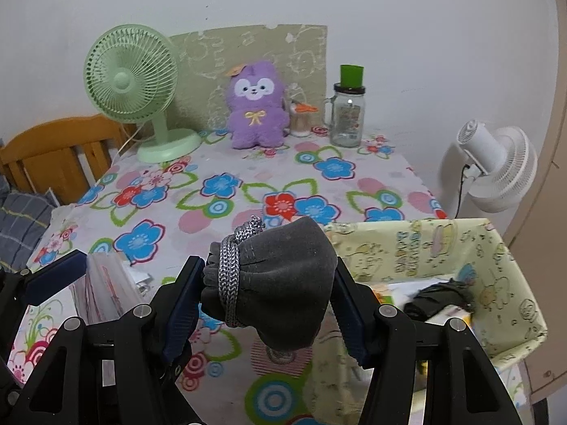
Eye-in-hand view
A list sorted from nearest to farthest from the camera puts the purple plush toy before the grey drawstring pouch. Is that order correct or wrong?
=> wrong
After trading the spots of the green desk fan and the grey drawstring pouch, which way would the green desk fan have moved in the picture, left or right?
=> right
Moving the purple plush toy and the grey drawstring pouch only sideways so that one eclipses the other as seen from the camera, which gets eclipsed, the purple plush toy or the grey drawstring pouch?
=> the purple plush toy
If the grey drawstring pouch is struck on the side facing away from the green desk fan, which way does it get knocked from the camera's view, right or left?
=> left
